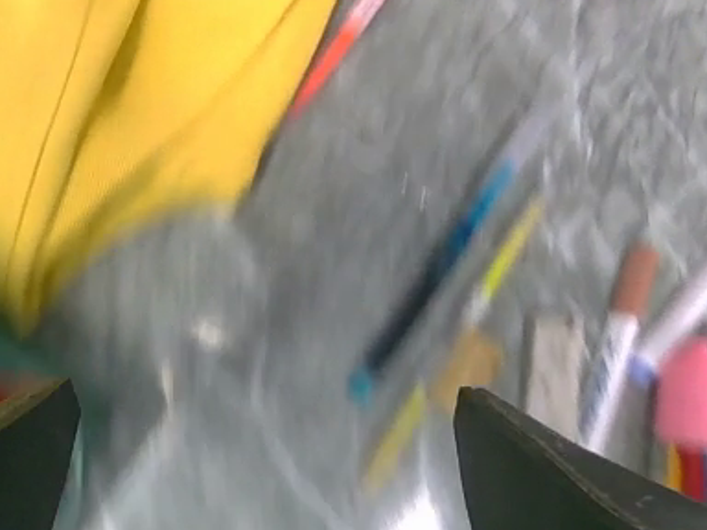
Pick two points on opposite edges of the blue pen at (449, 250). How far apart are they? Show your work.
Real size ≈ 14.8 cm
Edge pixels: (353, 397), (545, 106)
Size in the image = √((545 − 353)² + (397 − 106)²) = 349 px
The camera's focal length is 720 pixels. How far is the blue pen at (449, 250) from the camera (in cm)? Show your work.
Distance from the camera = focal length × real size ÷ size in the image = 720 × 14.8 ÷ 349 = 30.5 cm
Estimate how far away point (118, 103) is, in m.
0.275
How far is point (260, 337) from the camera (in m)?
0.298
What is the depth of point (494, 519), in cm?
12.5
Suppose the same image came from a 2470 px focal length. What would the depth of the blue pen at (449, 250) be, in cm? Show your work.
Distance from the camera = focal length × real size ÷ size in the image = 2470 × 14.8 ÷ 349 = 104.7 cm
